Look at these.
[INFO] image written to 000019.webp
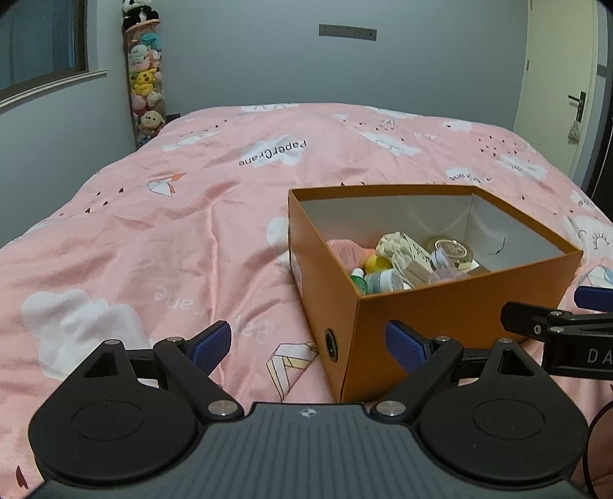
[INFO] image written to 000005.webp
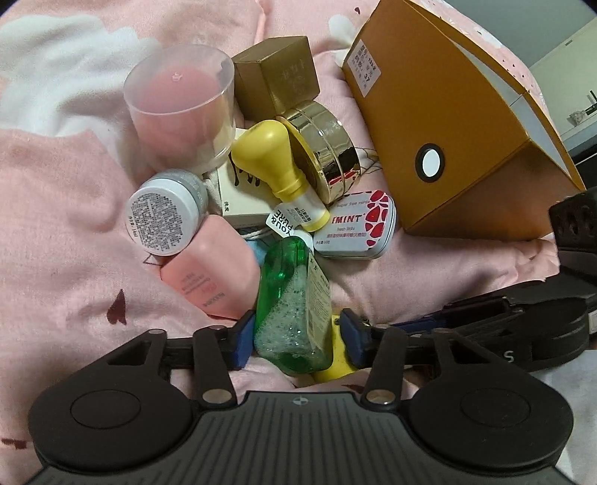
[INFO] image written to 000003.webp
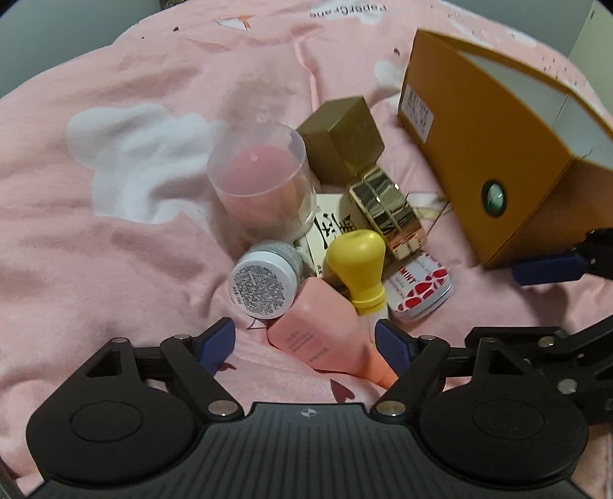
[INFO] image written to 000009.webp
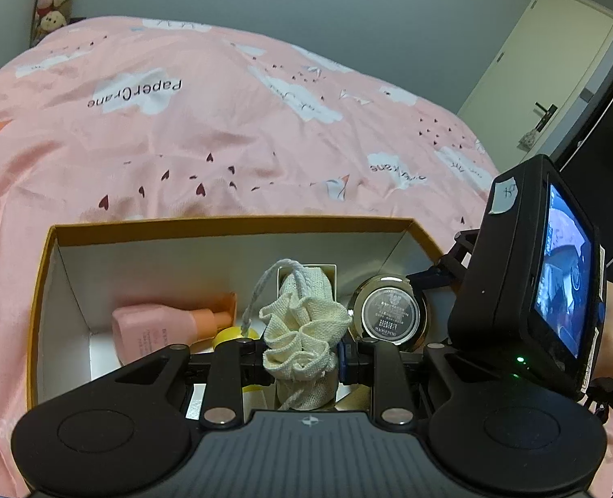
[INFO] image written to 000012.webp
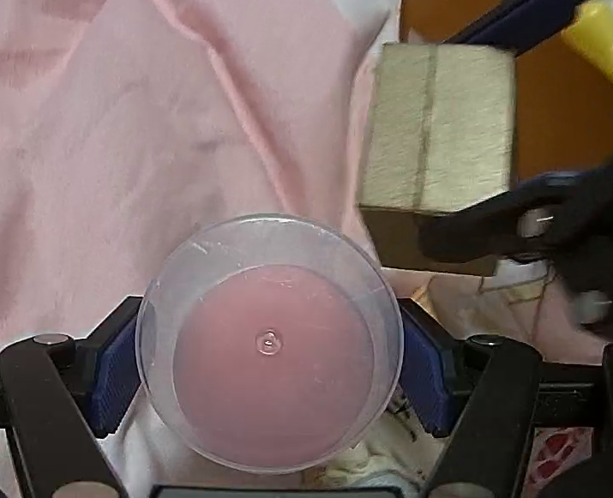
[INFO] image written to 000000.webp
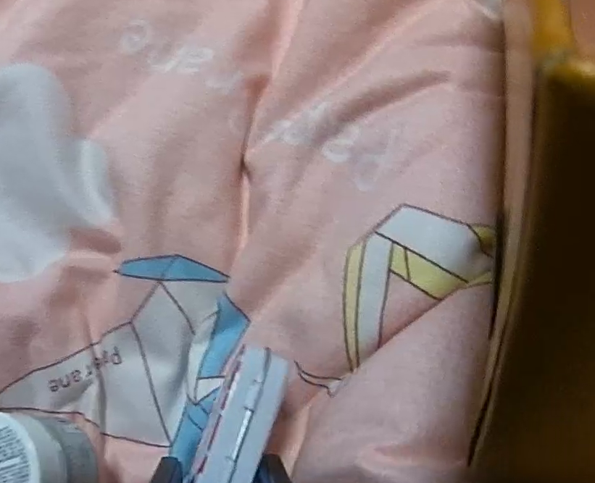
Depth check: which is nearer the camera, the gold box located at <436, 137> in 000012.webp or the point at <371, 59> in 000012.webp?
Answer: gold box located at <436, 137> in 000012.webp
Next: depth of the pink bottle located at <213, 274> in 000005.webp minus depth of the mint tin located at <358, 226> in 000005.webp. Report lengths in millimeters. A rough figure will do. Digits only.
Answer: -35
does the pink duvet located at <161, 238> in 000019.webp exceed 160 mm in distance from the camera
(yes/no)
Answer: yes
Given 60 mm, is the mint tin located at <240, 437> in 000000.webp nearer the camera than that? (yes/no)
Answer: no
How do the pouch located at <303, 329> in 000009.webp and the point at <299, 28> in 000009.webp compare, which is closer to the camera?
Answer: pouch located at <303, 329> in 000009.webp
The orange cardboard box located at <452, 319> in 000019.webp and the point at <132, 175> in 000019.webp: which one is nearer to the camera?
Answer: orange cardboard box located at <452, 319> in 000019.webp
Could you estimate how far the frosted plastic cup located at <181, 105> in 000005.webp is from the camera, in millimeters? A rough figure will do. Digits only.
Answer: 112
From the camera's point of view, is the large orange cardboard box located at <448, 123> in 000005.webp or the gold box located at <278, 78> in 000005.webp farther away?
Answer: gold box
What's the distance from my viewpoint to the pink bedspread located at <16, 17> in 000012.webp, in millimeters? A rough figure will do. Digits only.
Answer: 304
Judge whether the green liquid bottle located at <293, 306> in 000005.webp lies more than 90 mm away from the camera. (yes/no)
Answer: yes
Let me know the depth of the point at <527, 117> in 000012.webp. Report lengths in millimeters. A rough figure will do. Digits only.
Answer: 283
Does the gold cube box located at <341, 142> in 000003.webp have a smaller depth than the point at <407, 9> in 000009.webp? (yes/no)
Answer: yes
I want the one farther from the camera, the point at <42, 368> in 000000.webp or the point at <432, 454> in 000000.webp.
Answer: point at <42, 368> in 000000.webp
